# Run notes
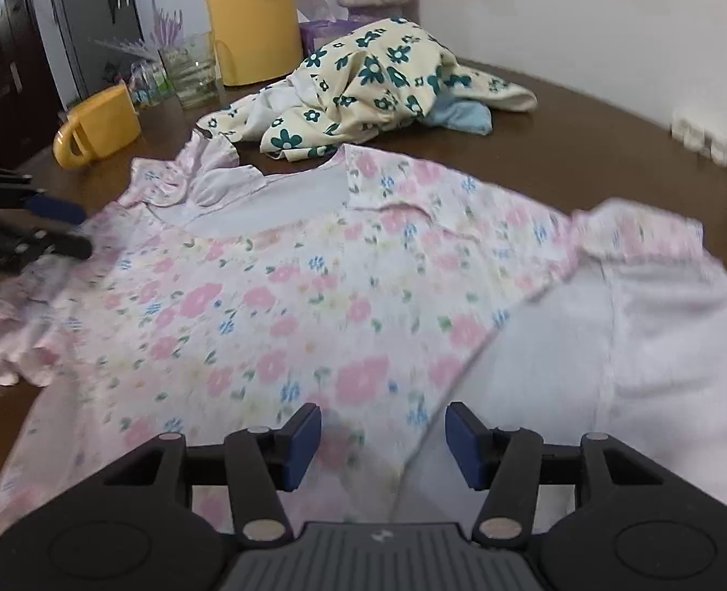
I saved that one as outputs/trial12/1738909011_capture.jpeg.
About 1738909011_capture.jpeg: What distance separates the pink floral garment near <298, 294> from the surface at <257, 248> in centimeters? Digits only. 5.4
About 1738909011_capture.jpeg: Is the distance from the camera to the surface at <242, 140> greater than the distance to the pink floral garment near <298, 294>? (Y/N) Y.
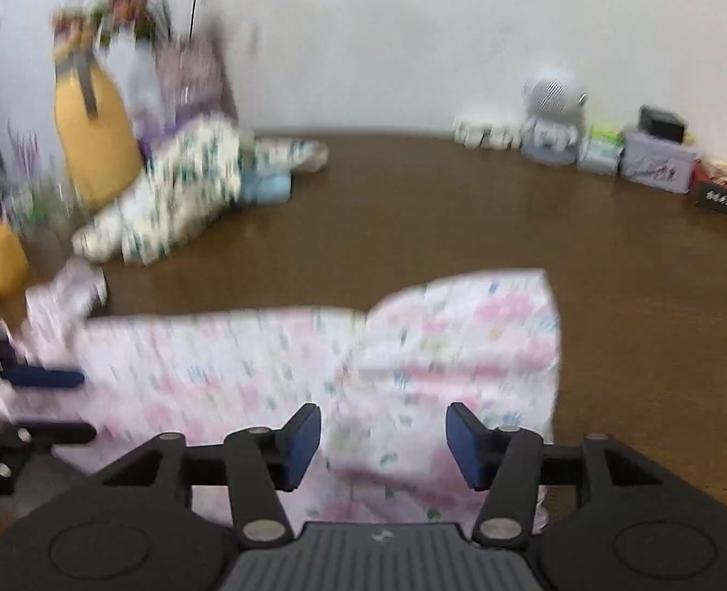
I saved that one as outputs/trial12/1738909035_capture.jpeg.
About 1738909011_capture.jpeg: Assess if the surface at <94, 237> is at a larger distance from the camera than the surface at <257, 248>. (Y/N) Y.
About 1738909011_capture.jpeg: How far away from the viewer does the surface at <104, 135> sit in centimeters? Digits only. 43.0
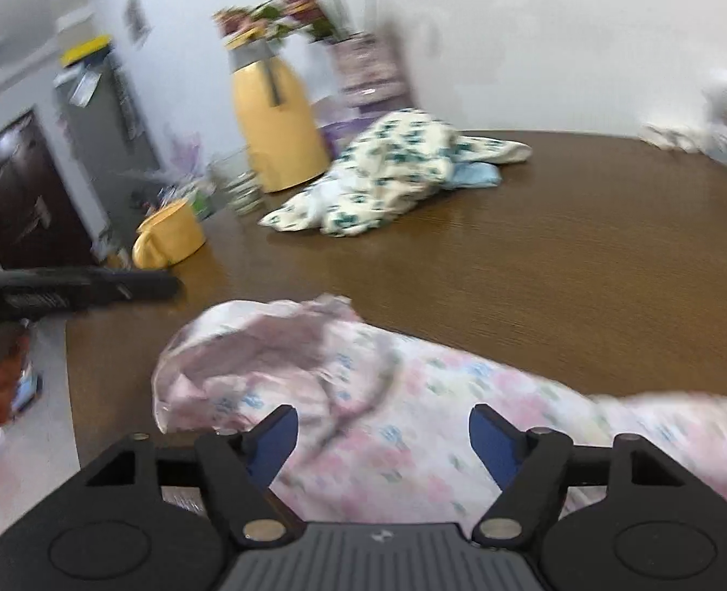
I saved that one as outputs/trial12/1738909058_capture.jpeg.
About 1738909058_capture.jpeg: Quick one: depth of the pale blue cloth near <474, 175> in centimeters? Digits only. 47.5
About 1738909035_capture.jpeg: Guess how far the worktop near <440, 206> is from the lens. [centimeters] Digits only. 41.9
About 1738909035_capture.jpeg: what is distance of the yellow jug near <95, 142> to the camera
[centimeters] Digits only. 55.2
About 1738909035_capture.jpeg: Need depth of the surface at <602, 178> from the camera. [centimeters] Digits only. 44.8
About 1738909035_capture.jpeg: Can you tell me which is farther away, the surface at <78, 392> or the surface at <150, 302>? surface at <150, 302>
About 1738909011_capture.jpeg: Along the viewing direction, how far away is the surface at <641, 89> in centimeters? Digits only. 40.5
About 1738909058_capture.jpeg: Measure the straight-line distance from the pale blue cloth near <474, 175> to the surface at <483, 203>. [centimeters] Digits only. 5.6
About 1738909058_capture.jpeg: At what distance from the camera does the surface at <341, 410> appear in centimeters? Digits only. 20.5
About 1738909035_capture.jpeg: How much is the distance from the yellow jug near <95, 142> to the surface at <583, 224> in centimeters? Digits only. 74.0
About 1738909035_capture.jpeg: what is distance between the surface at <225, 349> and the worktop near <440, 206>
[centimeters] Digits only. 26.3
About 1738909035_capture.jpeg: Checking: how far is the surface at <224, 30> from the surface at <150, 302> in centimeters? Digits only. 64.1
